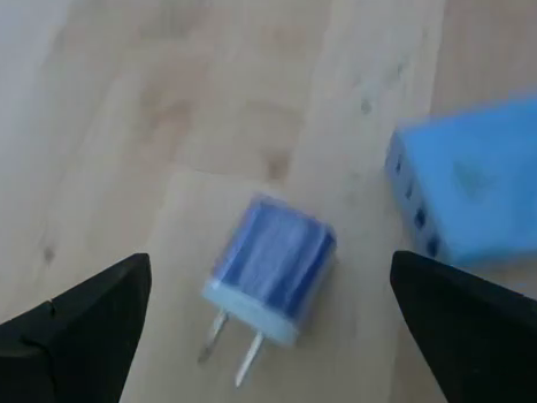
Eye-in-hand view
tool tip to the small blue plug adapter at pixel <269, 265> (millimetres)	6
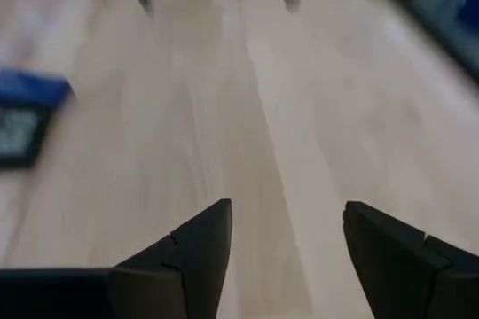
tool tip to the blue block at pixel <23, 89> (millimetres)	268
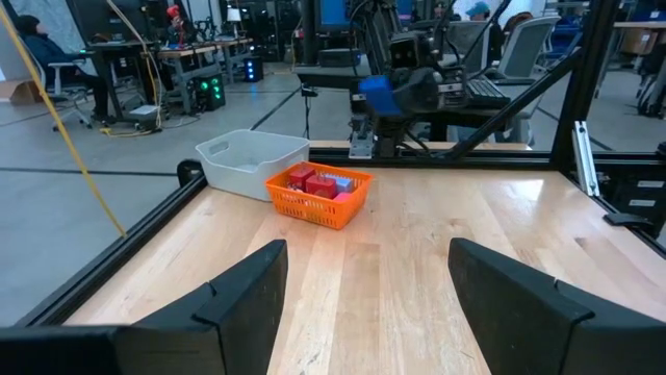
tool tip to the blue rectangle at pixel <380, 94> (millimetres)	420
